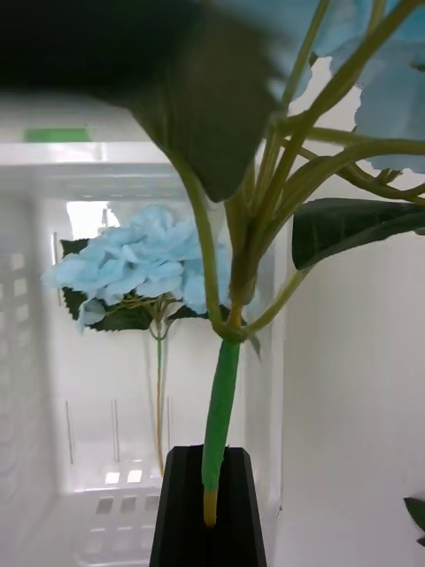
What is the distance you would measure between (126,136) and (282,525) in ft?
1.592

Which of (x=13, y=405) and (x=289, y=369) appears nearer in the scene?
(x=13, y=405)

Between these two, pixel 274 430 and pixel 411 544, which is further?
pixel 411 544

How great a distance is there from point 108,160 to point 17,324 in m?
0.187

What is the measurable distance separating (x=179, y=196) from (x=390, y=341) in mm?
290

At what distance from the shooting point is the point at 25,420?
33.4cm

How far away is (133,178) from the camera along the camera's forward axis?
28.1cm

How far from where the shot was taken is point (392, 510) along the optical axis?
0.432 metres

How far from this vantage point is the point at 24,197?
0.319 meters

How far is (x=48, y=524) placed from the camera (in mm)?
350

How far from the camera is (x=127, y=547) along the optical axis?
32.1 centimetres

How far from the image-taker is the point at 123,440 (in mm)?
382

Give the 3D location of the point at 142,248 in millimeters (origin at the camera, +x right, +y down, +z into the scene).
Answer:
(-56, -29, 288)

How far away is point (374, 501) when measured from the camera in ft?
1.405

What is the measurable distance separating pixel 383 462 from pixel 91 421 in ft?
1.153

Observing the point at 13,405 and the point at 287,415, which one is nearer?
the point at 13,405

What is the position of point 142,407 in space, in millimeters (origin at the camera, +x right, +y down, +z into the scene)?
(-75, 136, 379)
